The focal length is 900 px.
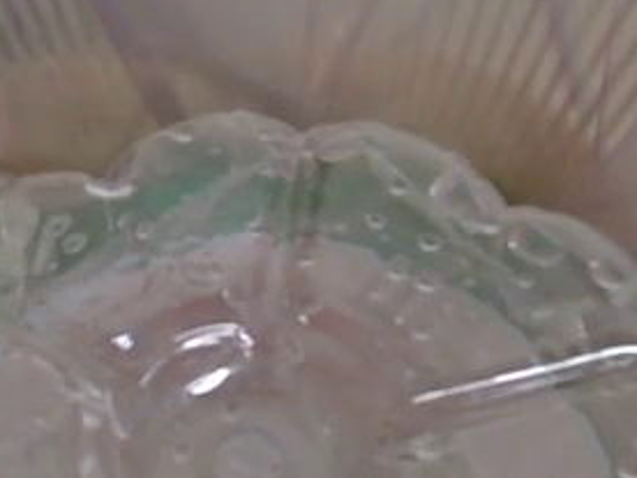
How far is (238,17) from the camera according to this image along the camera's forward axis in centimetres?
21.2

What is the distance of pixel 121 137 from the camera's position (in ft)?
0.872

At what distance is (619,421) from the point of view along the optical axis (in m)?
0.074

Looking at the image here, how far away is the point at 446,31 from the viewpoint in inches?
8.65

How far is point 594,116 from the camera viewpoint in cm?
21.5

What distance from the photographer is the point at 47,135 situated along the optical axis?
0.259 meters

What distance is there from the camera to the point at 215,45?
22.3 centimetres

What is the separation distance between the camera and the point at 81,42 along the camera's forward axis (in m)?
0.221
